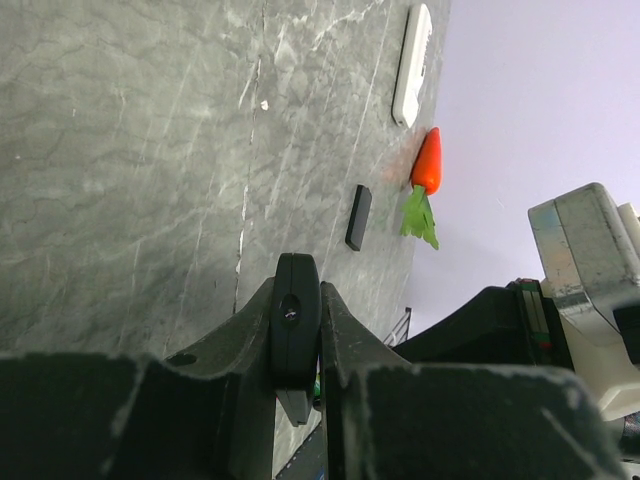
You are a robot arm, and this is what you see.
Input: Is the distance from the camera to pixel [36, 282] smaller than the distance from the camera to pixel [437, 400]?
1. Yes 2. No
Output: 2
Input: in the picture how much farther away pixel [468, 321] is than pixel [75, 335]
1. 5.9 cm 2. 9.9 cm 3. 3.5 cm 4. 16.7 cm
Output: 1
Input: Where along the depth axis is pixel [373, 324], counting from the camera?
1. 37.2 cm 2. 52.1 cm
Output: 2
